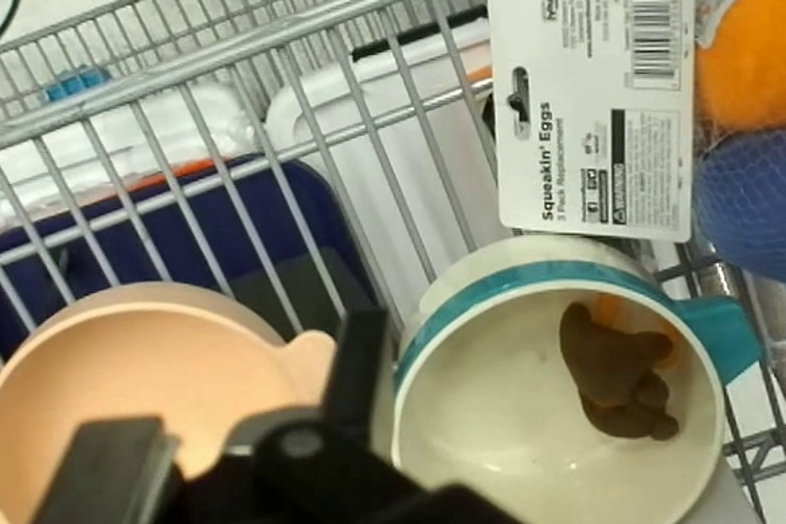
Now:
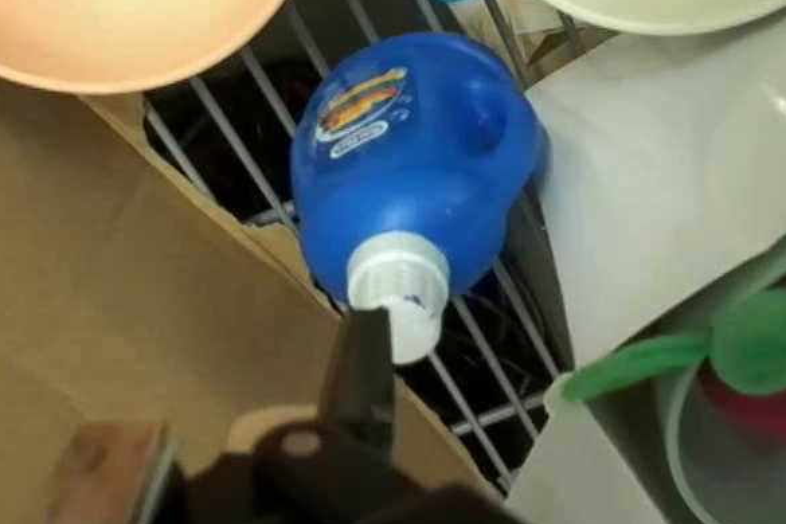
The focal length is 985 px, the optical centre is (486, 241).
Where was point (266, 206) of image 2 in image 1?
out of view
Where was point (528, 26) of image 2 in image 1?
hidden
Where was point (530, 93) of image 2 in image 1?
out of view
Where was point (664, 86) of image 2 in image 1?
out of view
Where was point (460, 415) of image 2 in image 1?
out of view
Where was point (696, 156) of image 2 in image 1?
out of view
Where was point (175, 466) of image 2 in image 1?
on the gripper
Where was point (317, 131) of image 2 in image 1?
out of view
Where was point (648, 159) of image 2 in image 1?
out of view
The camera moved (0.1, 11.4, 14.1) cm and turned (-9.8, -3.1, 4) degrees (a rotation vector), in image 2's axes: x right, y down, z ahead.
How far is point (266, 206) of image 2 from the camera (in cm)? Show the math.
Same point in image 1: out of view, so can't triangulate
Depth by eye ≈ 35.1 cm
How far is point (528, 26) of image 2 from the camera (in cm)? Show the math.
Same point in image 1: hidden, so can't triangulate
Depth by eye ≈ 32.6 cm
